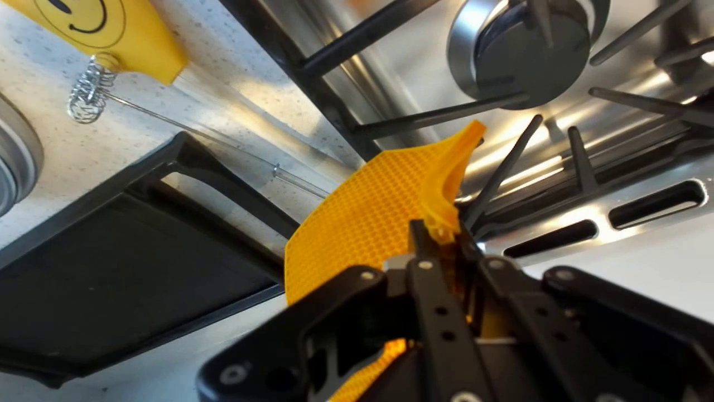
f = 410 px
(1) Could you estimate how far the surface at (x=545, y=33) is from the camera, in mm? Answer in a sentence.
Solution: The surface at (x=545, y=33) sits 282mm from the camera.
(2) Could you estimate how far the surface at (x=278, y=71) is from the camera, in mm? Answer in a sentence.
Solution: The surface at (x=278, y=71) sits 290mm from the camera.
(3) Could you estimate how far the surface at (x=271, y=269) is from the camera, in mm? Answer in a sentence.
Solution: The surface at (x=271, y=269) sits 430mm from the camera.
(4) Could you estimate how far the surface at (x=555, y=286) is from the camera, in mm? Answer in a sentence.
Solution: The surface at (x=555, y=286) sits 115mm from the camera.
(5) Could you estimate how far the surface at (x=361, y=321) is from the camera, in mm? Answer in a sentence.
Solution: The surface at (x=361, y=321) sits 118mm from the camera.
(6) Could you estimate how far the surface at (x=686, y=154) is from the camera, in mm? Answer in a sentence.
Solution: The surface at (x=686, y=154) sits 342mm from the camera.
